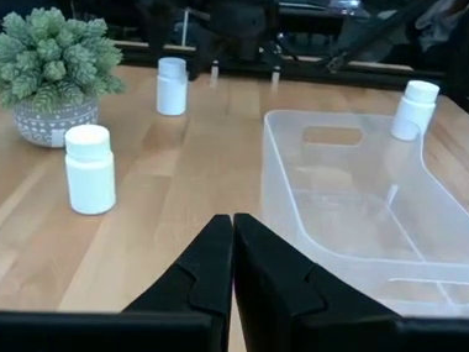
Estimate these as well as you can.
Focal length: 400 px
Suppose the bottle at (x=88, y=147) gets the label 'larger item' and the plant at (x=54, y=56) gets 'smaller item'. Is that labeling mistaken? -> yes
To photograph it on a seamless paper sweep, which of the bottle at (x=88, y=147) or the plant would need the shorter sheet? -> the bottle
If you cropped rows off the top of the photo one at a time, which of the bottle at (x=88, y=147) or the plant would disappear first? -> the plant
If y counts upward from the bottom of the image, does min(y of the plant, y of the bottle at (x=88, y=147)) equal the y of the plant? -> no
